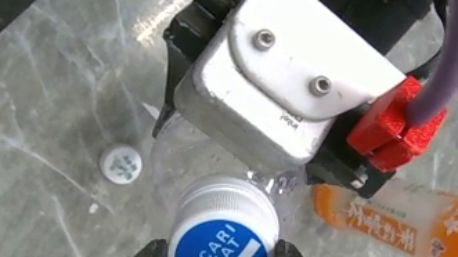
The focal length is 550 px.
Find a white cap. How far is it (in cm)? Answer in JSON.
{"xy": [224, 232], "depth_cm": 13.4}
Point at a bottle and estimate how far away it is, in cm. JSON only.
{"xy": [455, 235], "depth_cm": 36.8}
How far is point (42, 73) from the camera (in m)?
0.38
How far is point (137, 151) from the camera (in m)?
0.43
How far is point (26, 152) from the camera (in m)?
0.39
